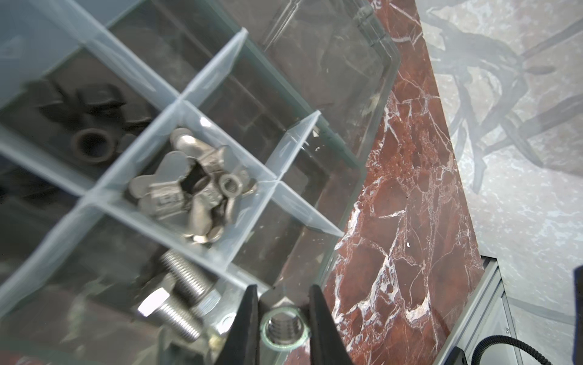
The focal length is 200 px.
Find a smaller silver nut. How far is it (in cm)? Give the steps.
Location: (229, 181)
Endpoints: (218, 185), (242, 185)
Size in pixels = 242 - 218 = 24 px
True size ≈ 1.8 cm
Distance from the camera = focal length · true size / size in pixels = 200 · 1.8 / 24 = 15.0 cm
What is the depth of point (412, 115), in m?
0.325
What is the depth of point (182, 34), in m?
0.166
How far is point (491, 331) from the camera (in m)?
0.406
